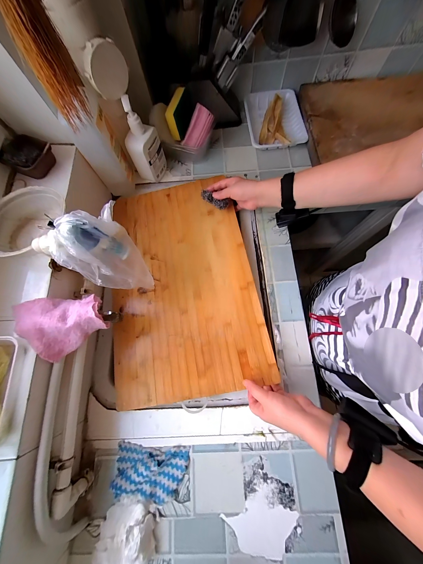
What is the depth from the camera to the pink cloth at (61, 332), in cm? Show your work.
Opposite edges: (14, 325), (108, 325)
Physical size across the view ≈ 16.5 cm
Size in pixels = 108 - 14 = 94 px
Focal length ≈ 200 px
Depth = focal length * physical size / size in pixels = 200 * 16.5 / 94 = 35.1 cm
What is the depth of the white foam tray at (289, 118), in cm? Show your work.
Opposite edges: (270, 90), (280, 148)
Physical size across the view ≈ 18.6 cm
Size in pixels = sqrt((280 - 270)^2 + (148 - 90)^2) = 59 px
Depth = focal length * physical size / size in pixels = 200 * 18.6 / 59 = 63.1 cm
